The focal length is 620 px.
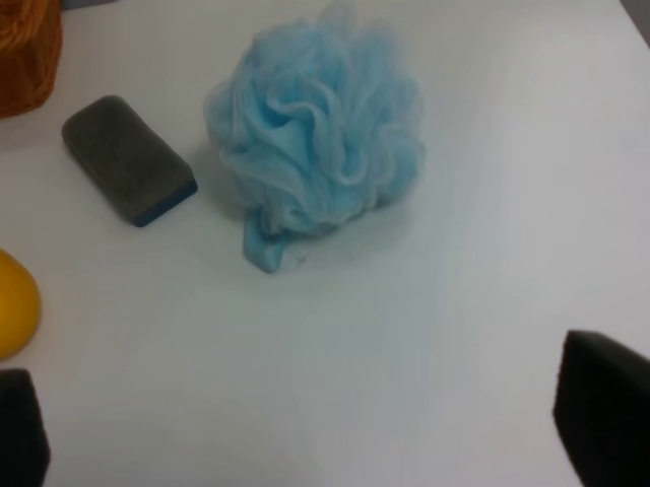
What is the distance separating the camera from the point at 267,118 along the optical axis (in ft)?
0.95

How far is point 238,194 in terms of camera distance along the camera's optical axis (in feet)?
1.12

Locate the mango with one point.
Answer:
(14, 304)

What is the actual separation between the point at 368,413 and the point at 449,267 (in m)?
0.09

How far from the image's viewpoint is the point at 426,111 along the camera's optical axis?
38.2cm

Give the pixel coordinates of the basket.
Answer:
(26, 50)

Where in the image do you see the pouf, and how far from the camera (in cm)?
(317,131), 27.9 cm

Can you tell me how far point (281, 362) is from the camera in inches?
12.33

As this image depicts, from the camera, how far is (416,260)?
1.121 feet

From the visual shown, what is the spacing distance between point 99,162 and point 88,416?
14.2cm

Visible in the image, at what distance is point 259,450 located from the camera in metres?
0.29

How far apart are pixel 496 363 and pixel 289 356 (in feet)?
0.35

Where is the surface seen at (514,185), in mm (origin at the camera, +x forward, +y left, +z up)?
(364, -112, 32)

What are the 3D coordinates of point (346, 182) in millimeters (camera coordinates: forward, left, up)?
(293, -11, 28)

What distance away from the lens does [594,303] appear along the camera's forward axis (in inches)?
13.21

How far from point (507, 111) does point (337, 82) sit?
0.15 meters

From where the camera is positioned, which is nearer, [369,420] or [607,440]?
[607,440]

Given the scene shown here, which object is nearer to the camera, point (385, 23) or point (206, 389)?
point (206, 389)

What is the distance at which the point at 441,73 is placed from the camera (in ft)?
1.30
